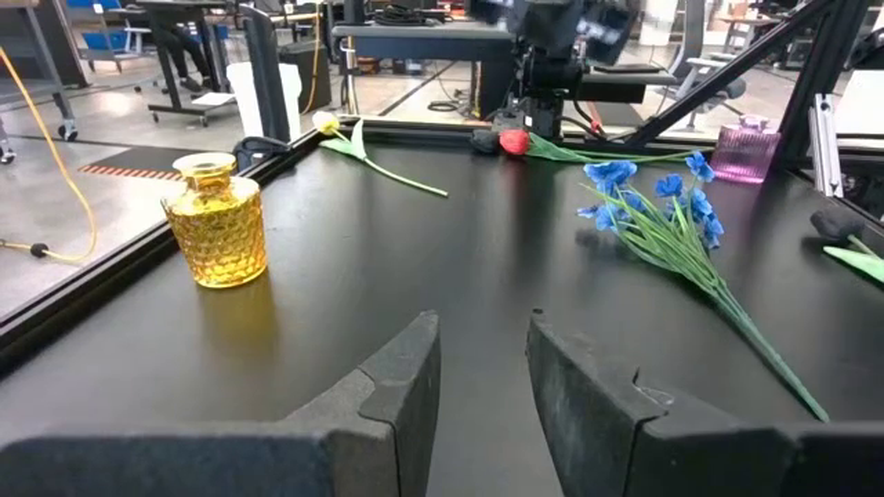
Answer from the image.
Input: quick check: the stem @ (723, 296) left or right of the tool tip
[a] left [b] right
Output: b
Input: Along the approach axis only, how far from the fingertips to the stem @ (723, 296)?
[a] 235 mm [b] 441 mm
Output: a
